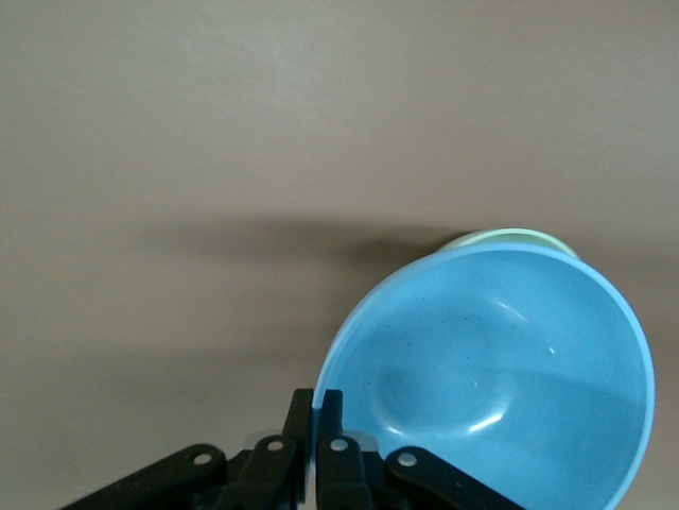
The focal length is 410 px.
Where in the image do you see the blue bowl, and how far from the camera (in cm)?
x=499, y=373, 17.9 cm
What depth would a depth sensor at the camera report for the point at x=655, y=352? In cm, please. Tell me briefly.
About 36.7 cm from the camera.
Looking at this photo, what's the depth of the point at x=416, y=369? In cm, please. Tell me briefly.
The depth is 17.9 cm.
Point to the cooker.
No cooker in view, so I can't say.
